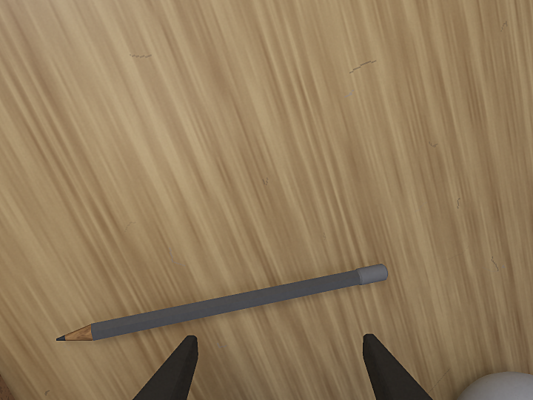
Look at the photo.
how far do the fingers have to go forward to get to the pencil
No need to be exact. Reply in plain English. About 29 mm, forward only.
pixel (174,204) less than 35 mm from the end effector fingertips No.
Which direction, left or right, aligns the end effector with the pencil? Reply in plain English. My answer: left.
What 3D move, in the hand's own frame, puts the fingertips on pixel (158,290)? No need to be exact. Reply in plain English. To get to pixel (158,290): 49 mm to the left, 6 mm up and 29 mm forward.
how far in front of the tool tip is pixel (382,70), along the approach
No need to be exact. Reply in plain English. Approx. 53 mm.
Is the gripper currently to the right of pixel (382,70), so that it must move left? No.
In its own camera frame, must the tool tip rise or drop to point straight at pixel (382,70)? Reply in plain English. Should be up.
